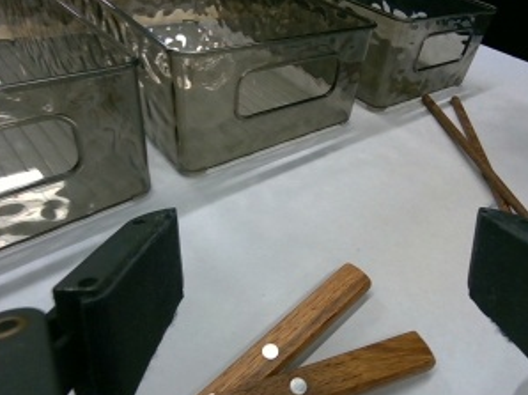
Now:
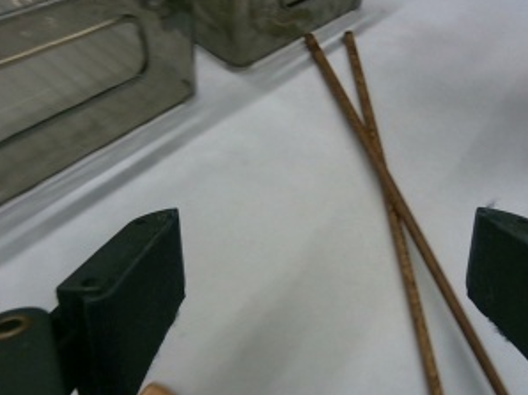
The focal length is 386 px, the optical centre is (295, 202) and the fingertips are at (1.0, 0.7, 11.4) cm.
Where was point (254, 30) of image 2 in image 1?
[391, 85]
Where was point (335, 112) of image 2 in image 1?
[450, 143]
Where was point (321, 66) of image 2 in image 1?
[436, 115]
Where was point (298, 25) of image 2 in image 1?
[418, 88]
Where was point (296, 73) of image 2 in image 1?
[418, 118]
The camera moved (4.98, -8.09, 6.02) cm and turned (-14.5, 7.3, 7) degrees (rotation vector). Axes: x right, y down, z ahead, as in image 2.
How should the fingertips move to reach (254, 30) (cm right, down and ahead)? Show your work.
Match in image 1: (391, 85)
Lens distortion: small
With the camera's turn undone = (391, 85) rotated by (14.5, -7.3, -7) degrees = (326, -38)
Disparity in x = 326 - 254 = 72 px
Pixels from centre = 326 - 295 = 31 px
Depth = (focal length * move right - pixels from centre * move ahead) / disparity = (386 * 4.98 - 31 * 6.02) / 72 = (1922.28 - 186.62) / 72 = 1735.66 / 72 = 24.1 cm
Right of the camera = (x - centre x) * depth / focal length = (254 - 295) * 24.1 / 386 = -2.6 cm
Down from the camera = (y - centre y) * depth / focal length = (30 - 202) * 24.1 / 386 = -10.7 cm
From the fingertips = (right, down, depth) - fingertips = (-2.6, -10.7, 24.1) - (1.0, 0.7, 11.4) = (-3.6, -11.4, 12.7) cm
Between the fingers? no
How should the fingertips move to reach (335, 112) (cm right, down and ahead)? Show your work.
Match in image 1: (450, 143)
Lens distortion: small
With the camera's turn undone = (450, 143) rotated by (14.5, -7.3, -7) degrees = (390, 25)
Disparity in y = 25 - 112 = -87 px
Pixels from centre = 25 - 202 = -177 px
Depth = (focal length * move down - pixels from centre * move ahead) / disparity = (386 * (-8.09) - (-177) * 6.02) / (-87) = (-3122.74 - (-1065.54)) / (-87) = -2057.2 / (-87) = 23.6 cm
Right of the camera = (x - centre x) * depth / focal length = (335 - 295) * 23.6 / 386 = 2.4 cm
Down from the camera = (y - centre y) * depth / focal length = (112 - 202) * 23.6 / 386 = -5.5 cm
From the fingertips = (right, down, depth) - fingertips = (2.4, -5.5, 23.6) - (1.0, 0.7, 11.4) = (1.4, -6.2, 12.2) cm
Between the fingers? no
